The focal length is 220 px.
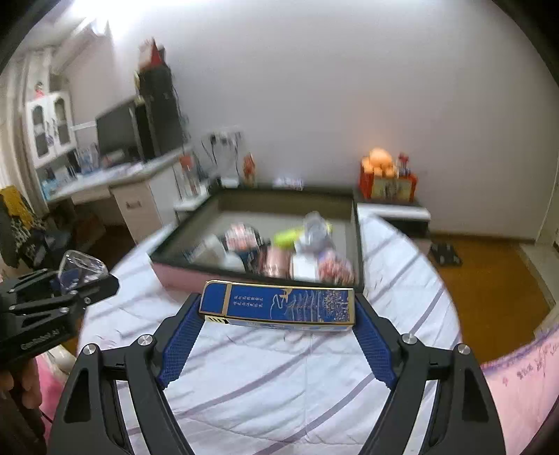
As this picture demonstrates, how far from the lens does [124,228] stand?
6.156 ft

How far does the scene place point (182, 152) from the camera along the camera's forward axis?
1162 mm

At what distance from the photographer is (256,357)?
0.651 ft

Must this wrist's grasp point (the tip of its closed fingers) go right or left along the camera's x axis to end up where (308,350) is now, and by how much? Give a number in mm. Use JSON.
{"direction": "right", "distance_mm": 33}

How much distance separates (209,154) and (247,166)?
1.004 ft

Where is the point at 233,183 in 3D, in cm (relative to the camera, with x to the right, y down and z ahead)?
(-27.4, -36.2, 134.5)

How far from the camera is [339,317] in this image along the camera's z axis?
92mm

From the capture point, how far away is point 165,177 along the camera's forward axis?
1.03 metres

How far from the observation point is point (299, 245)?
0.30 meters

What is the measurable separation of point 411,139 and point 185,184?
4.704ft

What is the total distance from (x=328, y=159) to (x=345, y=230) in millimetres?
1020

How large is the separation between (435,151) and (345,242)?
4.385 ft

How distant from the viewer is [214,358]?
19.7 cm

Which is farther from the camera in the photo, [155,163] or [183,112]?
[183,112]

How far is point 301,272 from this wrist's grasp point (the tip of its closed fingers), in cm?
13.4

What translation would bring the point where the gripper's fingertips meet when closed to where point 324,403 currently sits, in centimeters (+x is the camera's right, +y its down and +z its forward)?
(4.4, 11.2, 2.1)

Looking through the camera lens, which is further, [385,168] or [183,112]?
[183,112]

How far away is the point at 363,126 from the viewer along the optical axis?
1.09m

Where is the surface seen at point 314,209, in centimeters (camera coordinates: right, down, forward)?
(7.4, -5.8, 40.3)

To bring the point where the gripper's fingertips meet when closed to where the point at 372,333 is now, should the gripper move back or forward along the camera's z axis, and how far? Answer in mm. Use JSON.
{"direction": "back", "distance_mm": 53}

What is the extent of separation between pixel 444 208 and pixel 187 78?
204.2 cm

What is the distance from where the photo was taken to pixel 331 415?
5.47 inches

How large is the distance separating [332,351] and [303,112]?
1242 mm

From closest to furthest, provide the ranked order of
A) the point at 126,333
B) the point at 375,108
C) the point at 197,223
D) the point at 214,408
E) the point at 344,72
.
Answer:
the point at 214,408
the point at 126,333
the point at 197,223
the point at 344,72
the point at 375,108

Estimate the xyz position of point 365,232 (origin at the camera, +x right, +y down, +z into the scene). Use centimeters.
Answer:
(16.1, -1.3, 36.0)

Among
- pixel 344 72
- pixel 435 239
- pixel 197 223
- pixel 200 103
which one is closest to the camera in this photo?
pixel 197 223
